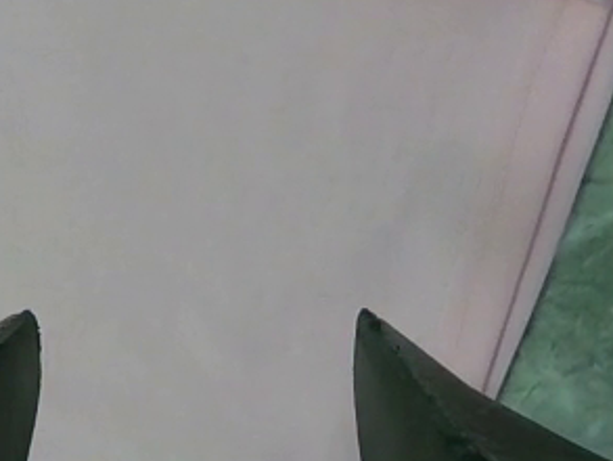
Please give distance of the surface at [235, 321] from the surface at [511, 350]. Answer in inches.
Approximately 3.1 inches.
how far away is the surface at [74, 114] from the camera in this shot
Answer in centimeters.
Approximately 26.1 centimeters.
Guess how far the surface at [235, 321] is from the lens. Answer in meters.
Approximately 0.248 meters.
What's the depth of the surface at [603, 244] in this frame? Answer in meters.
Approximately 0.218 meters.
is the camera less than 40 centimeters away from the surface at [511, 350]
Yes.
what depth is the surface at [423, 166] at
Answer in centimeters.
Approximately 22.9 centimeters.
